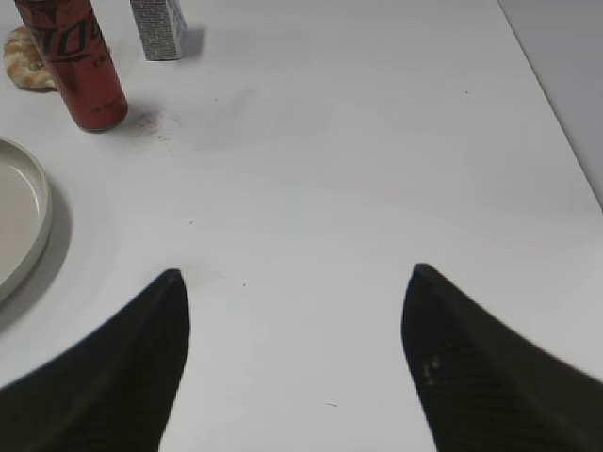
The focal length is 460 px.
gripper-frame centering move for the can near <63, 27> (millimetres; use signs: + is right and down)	-174, -52
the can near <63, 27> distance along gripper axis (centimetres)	29
